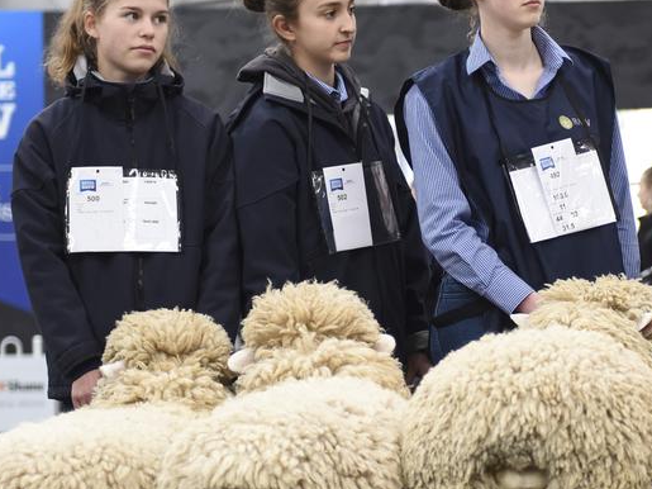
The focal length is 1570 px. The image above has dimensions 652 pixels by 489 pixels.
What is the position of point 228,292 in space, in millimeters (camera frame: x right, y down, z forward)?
(-222, 109, 3644)

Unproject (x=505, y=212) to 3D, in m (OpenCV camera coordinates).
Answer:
(0.42, -0.08, 3.67)

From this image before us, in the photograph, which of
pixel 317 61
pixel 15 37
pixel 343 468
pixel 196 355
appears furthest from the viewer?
pixel 15 37

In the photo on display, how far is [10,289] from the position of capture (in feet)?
44.3

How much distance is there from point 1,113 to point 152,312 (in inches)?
412

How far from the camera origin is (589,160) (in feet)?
12.1

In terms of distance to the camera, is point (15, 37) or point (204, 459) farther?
point (15, 37)

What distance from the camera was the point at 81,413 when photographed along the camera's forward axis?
3.01 metres

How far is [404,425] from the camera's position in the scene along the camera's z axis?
2.84 meters

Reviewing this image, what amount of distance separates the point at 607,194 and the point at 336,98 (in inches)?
27.6

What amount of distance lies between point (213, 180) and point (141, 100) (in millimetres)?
249

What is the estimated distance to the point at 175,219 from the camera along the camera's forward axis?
12.0ft

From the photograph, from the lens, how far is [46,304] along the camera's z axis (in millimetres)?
3600

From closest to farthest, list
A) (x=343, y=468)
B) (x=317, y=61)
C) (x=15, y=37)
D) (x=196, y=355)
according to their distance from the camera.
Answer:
(x=343, y=468) → (x=196, y=355) → (x=317, y=61) → (x=15, y=37)

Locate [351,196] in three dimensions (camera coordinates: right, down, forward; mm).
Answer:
(62, -114, 3798)

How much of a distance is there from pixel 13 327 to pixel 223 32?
3.08m

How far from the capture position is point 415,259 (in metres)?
3.96

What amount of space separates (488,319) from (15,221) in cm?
113

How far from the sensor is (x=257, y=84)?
154 inches

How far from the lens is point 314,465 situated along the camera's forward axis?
8.80 feet

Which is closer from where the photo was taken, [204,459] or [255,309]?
[204,459]

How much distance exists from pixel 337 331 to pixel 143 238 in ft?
2.05

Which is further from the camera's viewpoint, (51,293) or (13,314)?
(13,314)
